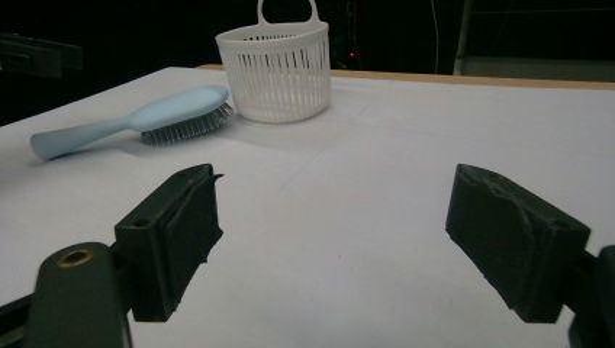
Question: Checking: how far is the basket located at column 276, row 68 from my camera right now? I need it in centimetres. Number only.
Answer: 32

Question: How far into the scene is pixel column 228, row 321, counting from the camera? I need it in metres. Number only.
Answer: 0.16

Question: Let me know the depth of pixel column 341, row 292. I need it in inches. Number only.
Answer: 7

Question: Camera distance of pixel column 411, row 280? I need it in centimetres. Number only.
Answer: 17

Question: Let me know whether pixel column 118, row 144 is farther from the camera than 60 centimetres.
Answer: no

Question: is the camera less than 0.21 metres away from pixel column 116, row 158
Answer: no

